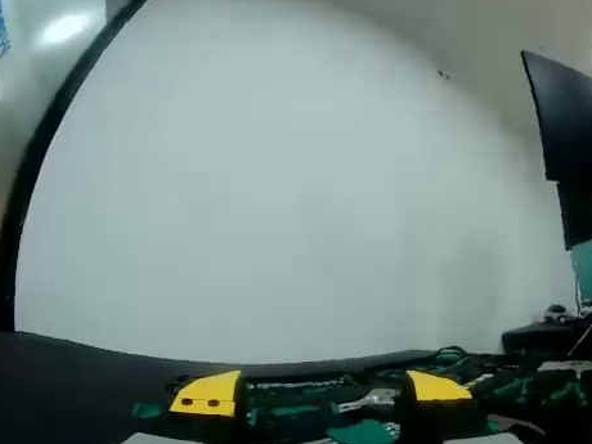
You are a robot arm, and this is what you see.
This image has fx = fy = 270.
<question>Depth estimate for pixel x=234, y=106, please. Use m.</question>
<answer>Its depth is about 0.757 m.</answer>
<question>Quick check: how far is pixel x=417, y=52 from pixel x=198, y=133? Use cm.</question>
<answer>Roughly 145.2 cm in a straight line.</answer>
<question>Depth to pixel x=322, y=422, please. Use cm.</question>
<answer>Its depth is about 18.7 cm.</answer>
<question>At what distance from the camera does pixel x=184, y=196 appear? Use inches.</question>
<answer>Looks like 25.0 in.</answer>
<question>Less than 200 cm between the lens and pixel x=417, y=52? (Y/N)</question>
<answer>Y.</answer>
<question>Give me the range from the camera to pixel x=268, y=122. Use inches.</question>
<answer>That's 30.9 in.</answer>
